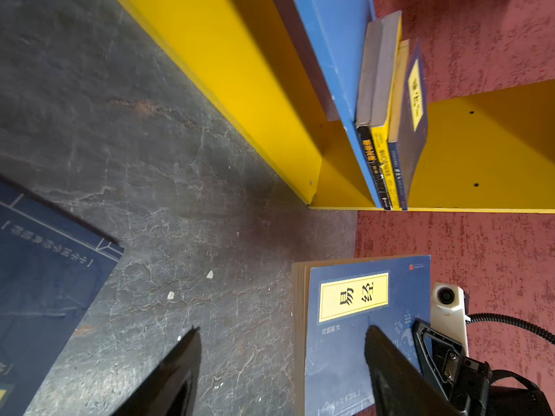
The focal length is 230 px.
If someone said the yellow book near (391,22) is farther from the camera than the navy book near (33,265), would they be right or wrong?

right

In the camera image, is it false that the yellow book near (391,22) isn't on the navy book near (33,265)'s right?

yes

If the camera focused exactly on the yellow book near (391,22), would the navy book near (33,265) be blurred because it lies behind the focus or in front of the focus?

in front of the focus

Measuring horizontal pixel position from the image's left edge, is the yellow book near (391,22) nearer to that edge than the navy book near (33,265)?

no

